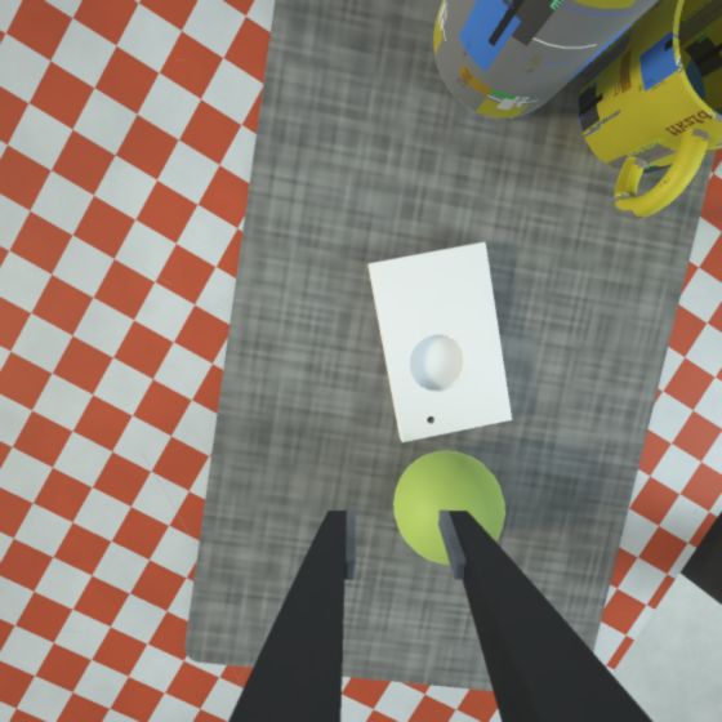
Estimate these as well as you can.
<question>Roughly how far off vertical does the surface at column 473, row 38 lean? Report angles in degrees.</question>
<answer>0</answer>
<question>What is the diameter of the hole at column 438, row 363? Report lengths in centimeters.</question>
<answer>3.1</answer>
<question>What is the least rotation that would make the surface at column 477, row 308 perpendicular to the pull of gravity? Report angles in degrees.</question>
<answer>0</answer>
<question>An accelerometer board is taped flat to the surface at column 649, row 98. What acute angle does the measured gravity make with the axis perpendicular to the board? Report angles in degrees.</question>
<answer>89</answer>
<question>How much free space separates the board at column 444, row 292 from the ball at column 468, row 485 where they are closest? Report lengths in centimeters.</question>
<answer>0.9</answer>
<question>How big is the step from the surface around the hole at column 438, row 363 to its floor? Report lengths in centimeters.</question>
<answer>0.6</answer>
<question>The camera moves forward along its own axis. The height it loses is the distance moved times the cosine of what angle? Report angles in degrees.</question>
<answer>8</answer>
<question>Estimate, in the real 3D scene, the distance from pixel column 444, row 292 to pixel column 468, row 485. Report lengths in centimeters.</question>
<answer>9.9</answer>
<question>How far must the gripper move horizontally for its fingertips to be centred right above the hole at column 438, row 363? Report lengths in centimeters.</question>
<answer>4.7</answer>
